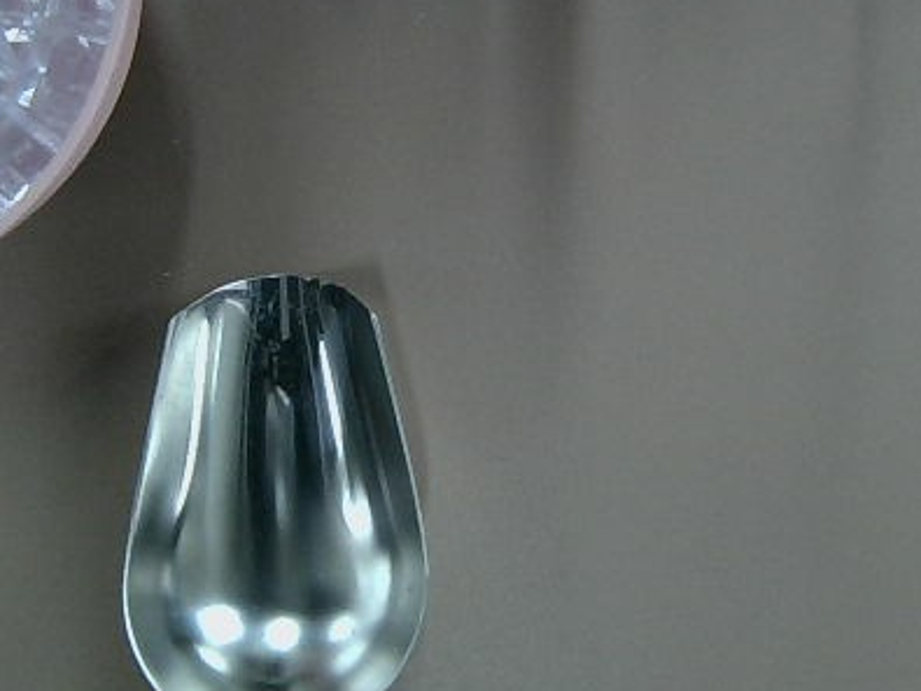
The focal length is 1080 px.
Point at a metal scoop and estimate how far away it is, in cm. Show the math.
Position in the image: (276, 577)
Endpoints: (129, 543), (423, 543)
Apparent size = 423 - 129 = 294 px
Real size ~ 9.5 cm
Distance from the camera = focal length * real size / apparent size = 1080 * 9.5 / 294 = 34.9 cm
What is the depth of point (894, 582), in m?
0.393
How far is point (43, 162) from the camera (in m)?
0.302
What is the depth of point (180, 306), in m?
0.379
